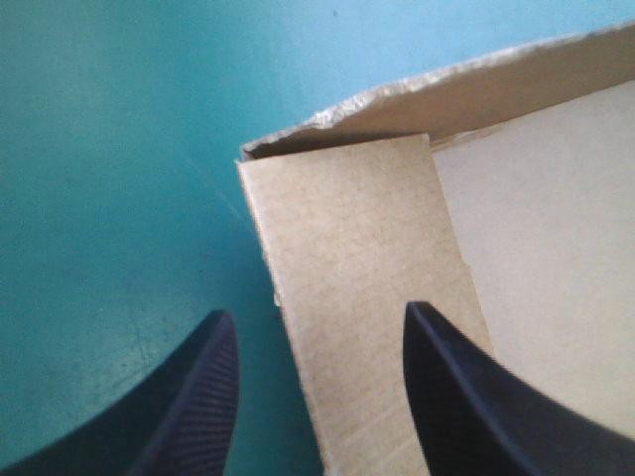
distance camera to pixel 153,219 (m) = 0.278
larger camera distance pixel 225,369 or pixel 372,92 = pixel 372,92
pixel 150,22 range from camera (m) = 0.282
pixel 316,160 depth (from camera) (m) = 0.173
pixel 150,22 distance from pixel 225,369 (m) = 0.240
straight-line distance pixel 482,358 to pixel 153,219 (m) = 0.226
